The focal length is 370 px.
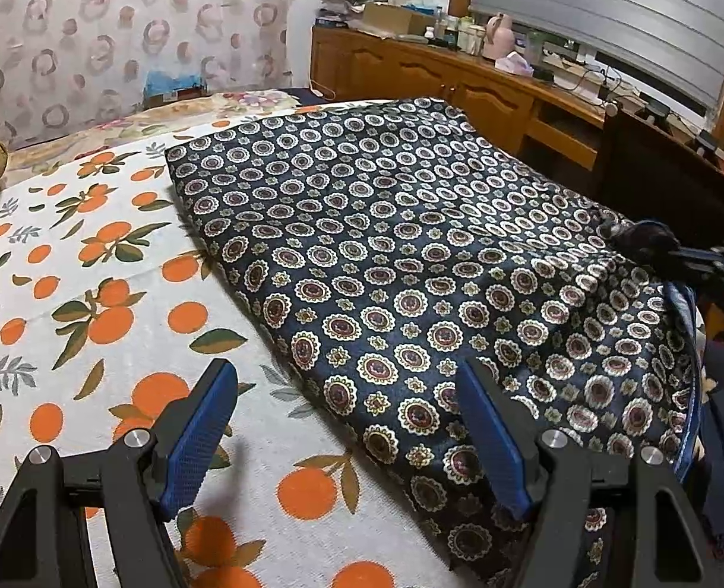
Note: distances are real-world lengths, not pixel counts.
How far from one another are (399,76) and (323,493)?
170.6 centimetres

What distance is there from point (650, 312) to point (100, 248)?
1.100ft

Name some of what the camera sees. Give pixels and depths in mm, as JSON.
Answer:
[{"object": "curtain", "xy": [105, 5], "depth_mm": 992}, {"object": "dark blue cloth", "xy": [385, 255], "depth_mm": 187}, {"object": "wooden cabinet", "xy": [414, 71], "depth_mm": 1372}, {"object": "sheet", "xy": [76, 325], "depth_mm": 145}]

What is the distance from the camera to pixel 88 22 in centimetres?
99.6

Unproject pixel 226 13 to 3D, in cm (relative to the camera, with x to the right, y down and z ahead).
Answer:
(-69.5, -145.7, 140.1)

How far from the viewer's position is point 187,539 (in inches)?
3.77

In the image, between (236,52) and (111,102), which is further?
(236,52)

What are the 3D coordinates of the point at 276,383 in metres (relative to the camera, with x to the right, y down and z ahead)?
(-0.036, 0.038, 0.148)

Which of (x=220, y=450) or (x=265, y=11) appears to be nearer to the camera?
(x=220, y=450)

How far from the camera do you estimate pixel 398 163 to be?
10.26 inches

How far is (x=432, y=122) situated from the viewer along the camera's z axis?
307 mm

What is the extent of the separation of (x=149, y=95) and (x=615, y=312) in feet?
6.41

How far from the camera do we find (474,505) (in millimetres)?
106

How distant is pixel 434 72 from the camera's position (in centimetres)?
129.6

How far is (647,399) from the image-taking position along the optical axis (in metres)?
0.13

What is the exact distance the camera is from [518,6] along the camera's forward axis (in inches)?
47.62

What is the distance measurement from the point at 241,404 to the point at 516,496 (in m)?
0.11

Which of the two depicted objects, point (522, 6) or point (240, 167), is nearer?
point (240, 167)
